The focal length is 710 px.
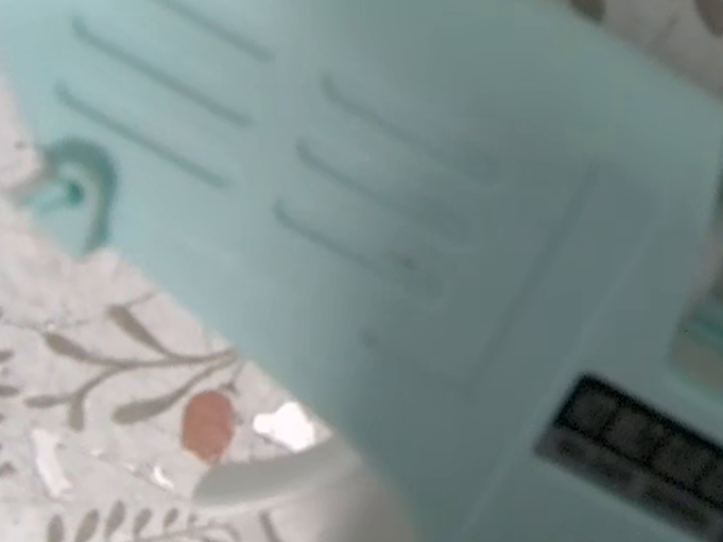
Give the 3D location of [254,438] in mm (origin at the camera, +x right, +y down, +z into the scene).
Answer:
(-13, 20, 101)

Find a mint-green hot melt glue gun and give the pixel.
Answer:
(413, 227)

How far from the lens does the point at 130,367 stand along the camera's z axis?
0.338 ft

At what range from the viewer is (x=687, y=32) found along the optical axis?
6.5cm

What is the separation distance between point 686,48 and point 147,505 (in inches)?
3.62

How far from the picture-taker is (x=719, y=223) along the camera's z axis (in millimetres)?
70

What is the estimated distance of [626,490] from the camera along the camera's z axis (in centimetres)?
6.2

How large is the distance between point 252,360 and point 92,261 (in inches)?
1.46

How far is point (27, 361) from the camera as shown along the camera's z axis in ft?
0.354

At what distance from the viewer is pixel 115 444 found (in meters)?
0.109

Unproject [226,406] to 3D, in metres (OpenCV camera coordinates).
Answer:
(-0.016, 0.016, 0.101)

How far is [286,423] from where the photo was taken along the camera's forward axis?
98 millimetres

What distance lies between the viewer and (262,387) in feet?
0.320

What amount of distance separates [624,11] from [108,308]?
0.072 meters
